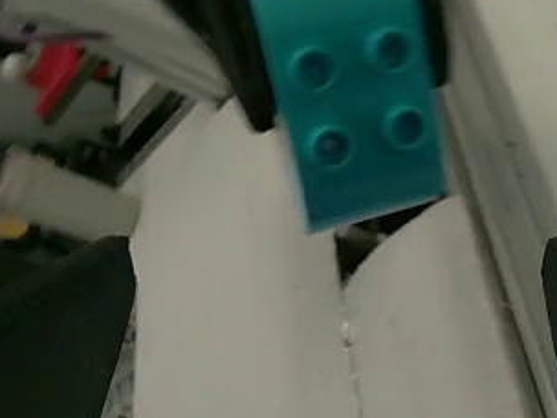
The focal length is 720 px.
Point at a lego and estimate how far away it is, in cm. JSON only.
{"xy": [334, 4], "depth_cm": 14.5}
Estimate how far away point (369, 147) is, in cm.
14.8
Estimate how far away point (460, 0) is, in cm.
66.5
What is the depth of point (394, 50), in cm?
14.7
